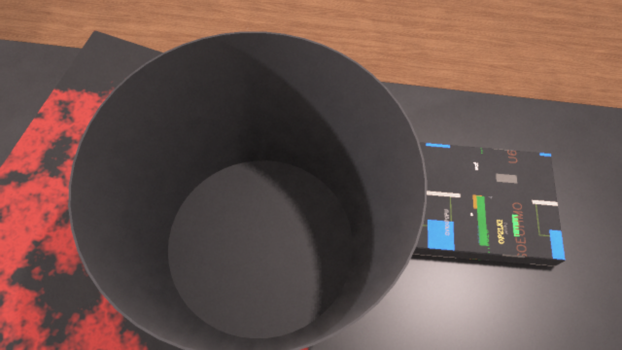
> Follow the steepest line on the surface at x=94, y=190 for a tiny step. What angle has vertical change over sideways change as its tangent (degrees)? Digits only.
82
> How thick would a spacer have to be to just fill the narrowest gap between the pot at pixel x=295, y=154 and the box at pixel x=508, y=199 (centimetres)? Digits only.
2.7
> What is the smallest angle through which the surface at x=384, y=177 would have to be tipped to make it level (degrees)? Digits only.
79
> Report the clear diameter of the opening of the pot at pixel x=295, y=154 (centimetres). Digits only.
19.3
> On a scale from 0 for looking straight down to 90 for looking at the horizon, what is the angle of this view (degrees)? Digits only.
25
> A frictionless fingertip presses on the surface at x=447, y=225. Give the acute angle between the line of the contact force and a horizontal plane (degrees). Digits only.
90
